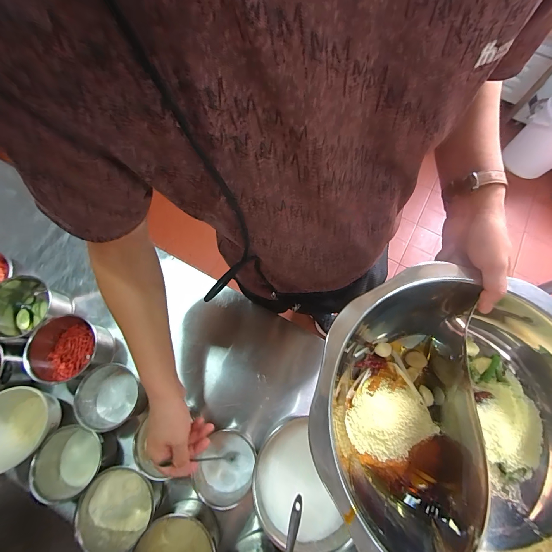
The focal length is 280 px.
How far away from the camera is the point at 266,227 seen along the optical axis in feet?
1.029

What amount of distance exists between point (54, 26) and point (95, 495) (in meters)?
0.681

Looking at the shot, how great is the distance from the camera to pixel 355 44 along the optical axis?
189 mm

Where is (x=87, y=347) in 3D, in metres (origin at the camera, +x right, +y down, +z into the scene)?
(-0.429, 0.163, 0.645)

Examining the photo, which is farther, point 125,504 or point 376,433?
point 125,504

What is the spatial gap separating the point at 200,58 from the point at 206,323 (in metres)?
0.588

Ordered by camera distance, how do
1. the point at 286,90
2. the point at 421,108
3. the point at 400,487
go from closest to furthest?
the point at 286,90
the point at 421,108
the point at 400,487

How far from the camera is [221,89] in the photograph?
189 millimetres

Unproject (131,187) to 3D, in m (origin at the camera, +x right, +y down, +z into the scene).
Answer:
(-0.128, -0.078, 0.251)

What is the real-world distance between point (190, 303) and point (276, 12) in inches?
30.07

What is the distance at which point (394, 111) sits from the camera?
0.795 feet

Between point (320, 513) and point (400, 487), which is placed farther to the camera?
point (320, 513)

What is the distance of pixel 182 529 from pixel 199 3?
2.322 ft

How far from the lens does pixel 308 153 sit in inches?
9.25

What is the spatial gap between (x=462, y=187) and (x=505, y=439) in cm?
33.0

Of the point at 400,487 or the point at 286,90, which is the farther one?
the point at 400,487

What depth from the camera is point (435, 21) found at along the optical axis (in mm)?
186

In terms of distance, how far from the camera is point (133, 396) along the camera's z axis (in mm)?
607

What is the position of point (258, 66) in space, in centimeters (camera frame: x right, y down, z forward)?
(-1.1, -13.1, 17.7)

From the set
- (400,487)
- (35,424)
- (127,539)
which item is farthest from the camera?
(35,424)

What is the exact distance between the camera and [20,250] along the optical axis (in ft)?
2.375

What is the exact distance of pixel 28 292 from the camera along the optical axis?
0.681 m

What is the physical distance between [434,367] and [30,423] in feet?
2.512
